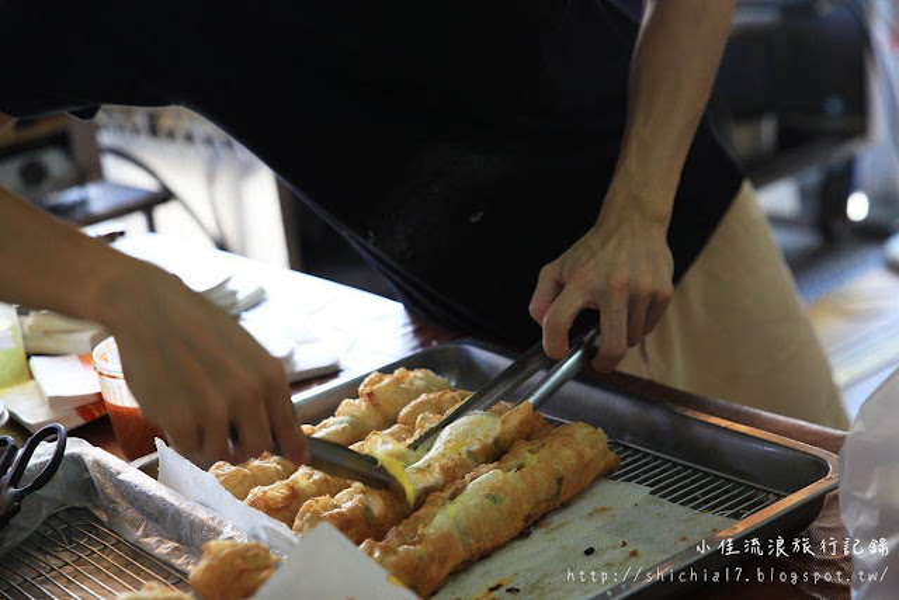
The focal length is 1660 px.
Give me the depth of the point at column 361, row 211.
135.8 centimeters, roughly.
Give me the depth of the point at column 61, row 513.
111.9 centimeters, roughly.
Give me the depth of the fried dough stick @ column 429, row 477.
108.3 centimeters, roughly.
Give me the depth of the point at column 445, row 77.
132.4 centimeters, roughly.
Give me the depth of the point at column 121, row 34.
124.9 centimeters, roughly.
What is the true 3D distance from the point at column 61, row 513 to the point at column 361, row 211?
Roughly 37.4 centimeters.
